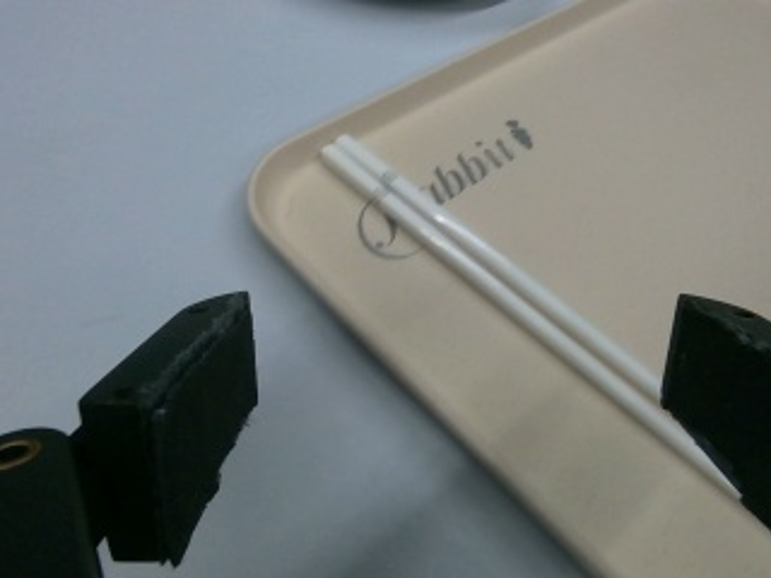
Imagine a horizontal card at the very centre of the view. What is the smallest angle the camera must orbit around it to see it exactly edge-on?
56°
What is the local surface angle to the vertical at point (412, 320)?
89°
